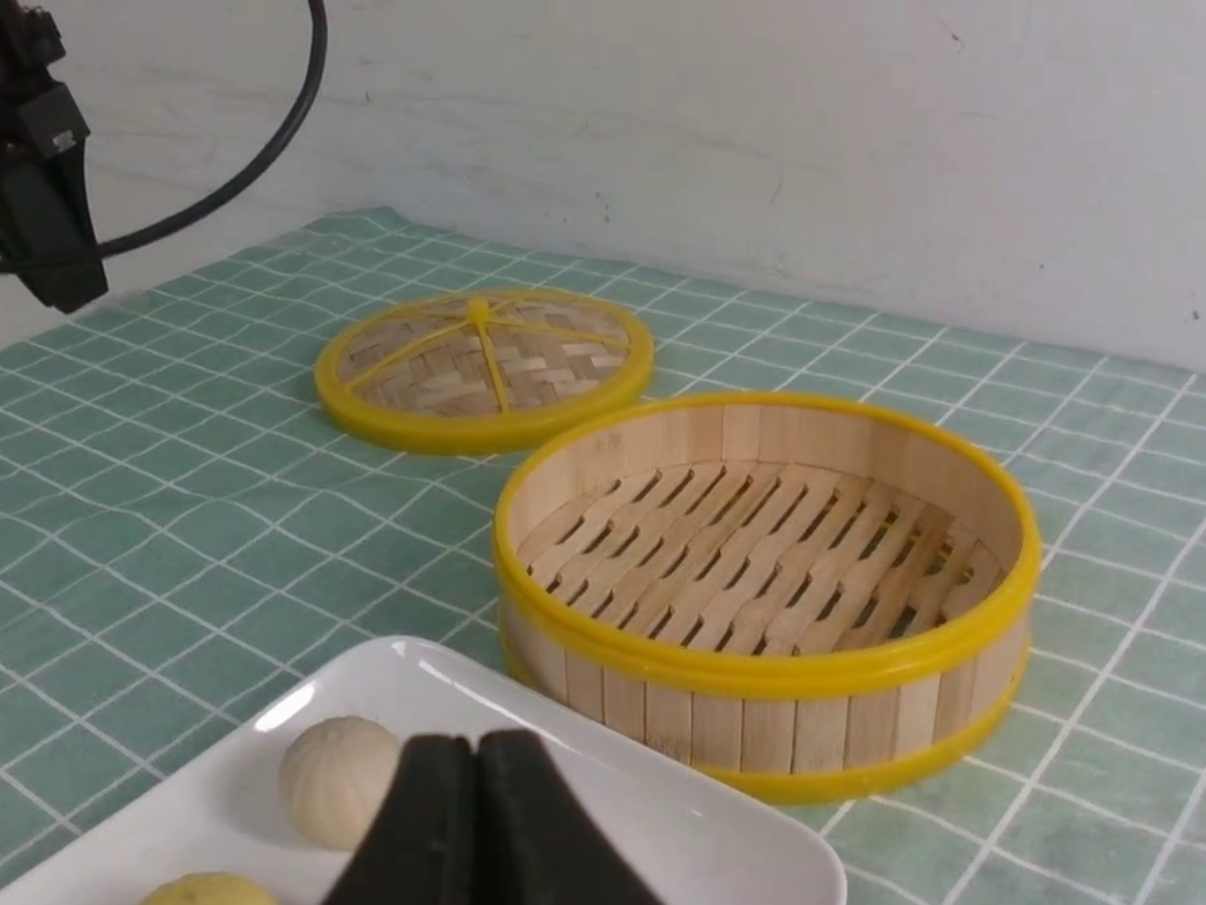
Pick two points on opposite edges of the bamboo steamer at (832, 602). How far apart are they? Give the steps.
True size ~ 21.0 cm
Edge pixels: (496, 562), (1030, 627)
Size in pixels = sqrt((1030 - 496)**2 + (627 - 562)**2) = 538 px
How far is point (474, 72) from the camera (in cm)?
101.4
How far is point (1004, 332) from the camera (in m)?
0.813
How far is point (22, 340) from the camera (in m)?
1.010
